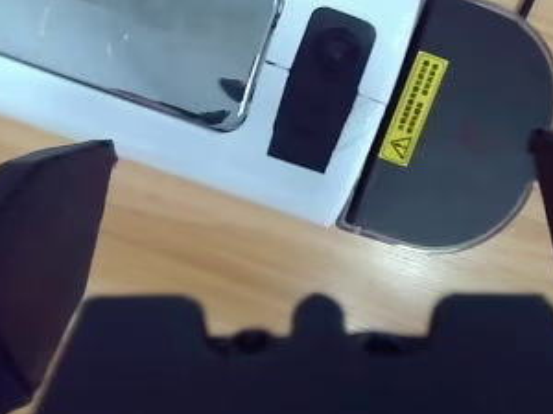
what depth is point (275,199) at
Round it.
18 cm

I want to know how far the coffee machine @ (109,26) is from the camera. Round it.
16 cm

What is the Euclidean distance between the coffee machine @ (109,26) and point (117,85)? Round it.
2 cm

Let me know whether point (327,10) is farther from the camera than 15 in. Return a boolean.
False

